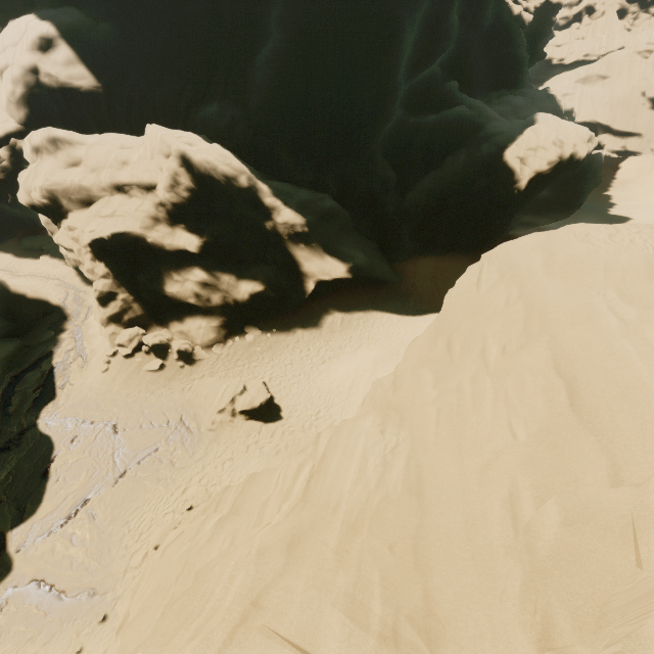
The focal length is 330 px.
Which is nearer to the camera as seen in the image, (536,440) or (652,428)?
(652,428)

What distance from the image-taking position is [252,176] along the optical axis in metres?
25.4

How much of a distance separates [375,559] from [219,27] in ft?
133

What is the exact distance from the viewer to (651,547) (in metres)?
4.21

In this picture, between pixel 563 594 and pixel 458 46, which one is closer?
pixel 563 594

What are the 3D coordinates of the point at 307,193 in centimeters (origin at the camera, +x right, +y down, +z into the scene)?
(-172, -1151, 2823)

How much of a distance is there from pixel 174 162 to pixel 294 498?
21.8m

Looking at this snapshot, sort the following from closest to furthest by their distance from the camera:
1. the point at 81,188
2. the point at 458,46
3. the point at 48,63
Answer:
the point at 81,188
the point at 48,63
the point at 458,46

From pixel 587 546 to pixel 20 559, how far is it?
17743mm

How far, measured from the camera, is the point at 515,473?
702 cm

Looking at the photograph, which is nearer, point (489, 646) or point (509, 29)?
point (489, 646)

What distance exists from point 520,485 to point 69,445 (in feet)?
62.6

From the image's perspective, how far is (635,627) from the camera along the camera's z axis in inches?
136

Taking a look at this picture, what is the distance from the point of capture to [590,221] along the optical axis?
39688 millimetres

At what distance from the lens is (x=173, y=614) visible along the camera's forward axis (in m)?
5.37

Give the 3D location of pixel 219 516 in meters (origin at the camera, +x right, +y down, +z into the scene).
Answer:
(-4.14, 7.28, 12.56)

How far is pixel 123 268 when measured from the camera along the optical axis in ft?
68.7

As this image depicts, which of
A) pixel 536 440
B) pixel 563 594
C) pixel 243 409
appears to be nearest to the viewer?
pixel 563 594

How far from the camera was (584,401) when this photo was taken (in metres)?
7.07

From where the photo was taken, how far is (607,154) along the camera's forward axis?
53031 mm

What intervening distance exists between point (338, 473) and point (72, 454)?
14182 mm

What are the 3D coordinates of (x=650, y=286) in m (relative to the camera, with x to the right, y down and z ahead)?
(8.60, -1.07, 8.70)

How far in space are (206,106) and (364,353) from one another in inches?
1029
